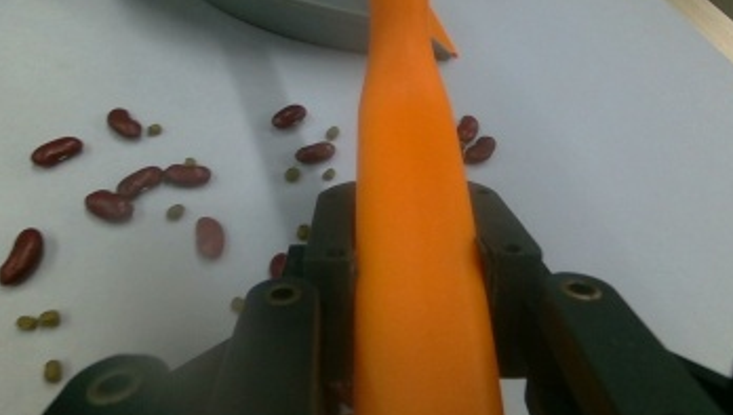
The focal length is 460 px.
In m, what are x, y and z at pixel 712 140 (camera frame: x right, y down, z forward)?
(0.174, -0.034, 0.230)

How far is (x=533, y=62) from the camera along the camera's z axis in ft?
0.782

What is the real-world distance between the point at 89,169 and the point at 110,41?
0.068 metres

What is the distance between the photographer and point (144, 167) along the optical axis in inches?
6.04

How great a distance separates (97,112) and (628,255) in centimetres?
20.7

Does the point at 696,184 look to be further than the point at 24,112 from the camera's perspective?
Yes

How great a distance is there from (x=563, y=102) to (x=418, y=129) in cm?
17.5

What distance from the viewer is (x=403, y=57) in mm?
84

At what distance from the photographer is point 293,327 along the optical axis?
0.213 feet

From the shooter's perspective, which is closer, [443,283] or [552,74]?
[443,283]

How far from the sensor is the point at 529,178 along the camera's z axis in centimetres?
19.0

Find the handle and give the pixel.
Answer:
[411, 152]

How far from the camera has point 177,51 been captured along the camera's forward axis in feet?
0.627

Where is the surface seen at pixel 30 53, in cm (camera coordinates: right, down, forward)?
(-13.1, -6.0, 17.4)

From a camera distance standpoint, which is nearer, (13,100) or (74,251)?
(74,251)

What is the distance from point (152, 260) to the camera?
13.9 centimetres

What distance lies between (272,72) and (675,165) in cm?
18.9

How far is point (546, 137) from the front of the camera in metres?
0.206
